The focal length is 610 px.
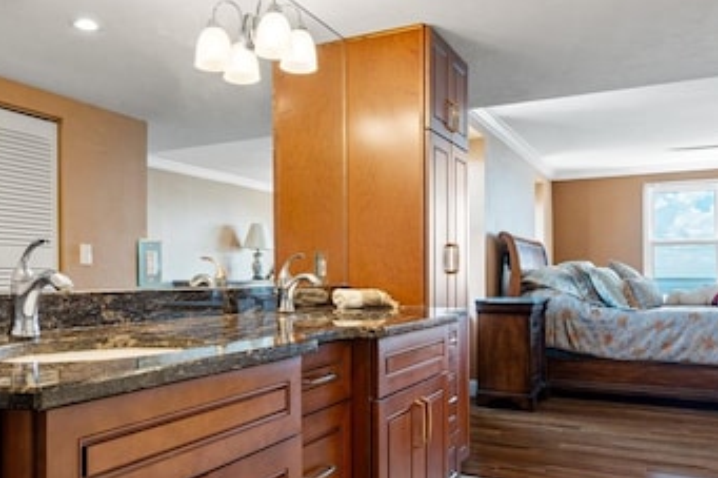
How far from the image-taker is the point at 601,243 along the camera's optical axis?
793cm

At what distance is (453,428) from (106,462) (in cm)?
199

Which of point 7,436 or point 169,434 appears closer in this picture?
point 7,436

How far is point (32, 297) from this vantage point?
4.49ft

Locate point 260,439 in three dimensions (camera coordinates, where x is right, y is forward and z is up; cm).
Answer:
(-19, 110, -38)

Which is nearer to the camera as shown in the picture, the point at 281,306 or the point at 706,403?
the point at 281,306

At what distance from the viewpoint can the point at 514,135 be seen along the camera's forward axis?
5.90 meters

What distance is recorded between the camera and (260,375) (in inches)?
44.1

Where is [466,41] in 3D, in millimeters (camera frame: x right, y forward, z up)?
(511, 3077, 933)

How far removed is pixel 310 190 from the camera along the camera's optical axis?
2.80 meters

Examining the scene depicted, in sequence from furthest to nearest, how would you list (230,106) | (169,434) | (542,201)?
(542,201), (230,106), (169,434)

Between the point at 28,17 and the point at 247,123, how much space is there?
89 centimetres

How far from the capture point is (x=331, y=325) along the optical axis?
5.86ft

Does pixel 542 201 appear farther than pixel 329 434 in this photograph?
Yes

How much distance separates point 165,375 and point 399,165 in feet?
6.99

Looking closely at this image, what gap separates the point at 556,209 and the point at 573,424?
468 cm

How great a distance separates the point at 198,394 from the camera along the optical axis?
96 cm

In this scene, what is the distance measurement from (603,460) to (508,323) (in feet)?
4.70

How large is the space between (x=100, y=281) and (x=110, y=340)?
0.91ft

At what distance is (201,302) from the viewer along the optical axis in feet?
6.80

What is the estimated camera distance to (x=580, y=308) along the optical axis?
498 cm

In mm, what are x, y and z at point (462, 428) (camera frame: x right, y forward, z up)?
(522, 3029, -971)

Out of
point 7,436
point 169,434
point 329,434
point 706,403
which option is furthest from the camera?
point 706,403
